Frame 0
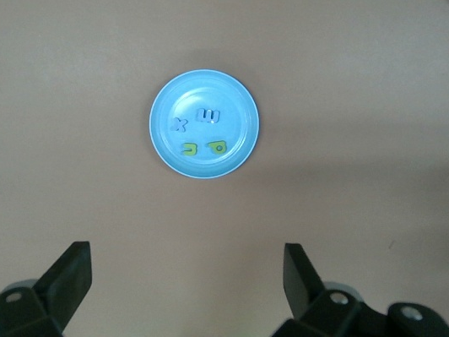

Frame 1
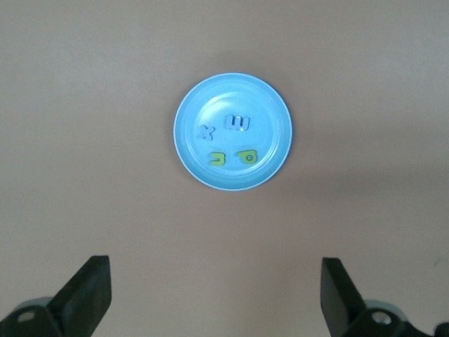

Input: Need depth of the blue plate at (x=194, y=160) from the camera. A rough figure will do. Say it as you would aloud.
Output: Six hundred twenty-two millimetres
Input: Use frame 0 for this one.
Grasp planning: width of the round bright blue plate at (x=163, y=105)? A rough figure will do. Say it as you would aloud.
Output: Two hundred millimetres
